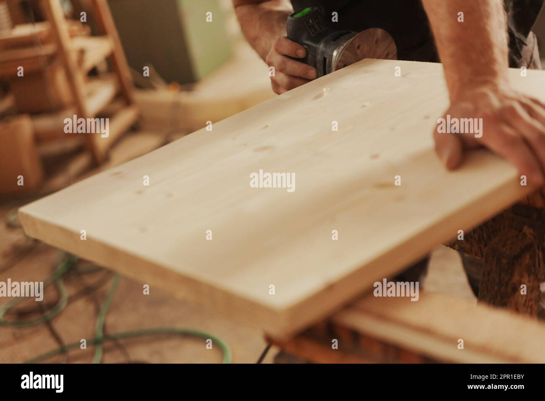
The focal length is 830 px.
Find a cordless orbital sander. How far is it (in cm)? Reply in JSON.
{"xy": [336, 42], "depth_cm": 139.9}
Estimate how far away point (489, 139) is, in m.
1.07
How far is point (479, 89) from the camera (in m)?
1.10
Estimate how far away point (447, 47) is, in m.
1.16
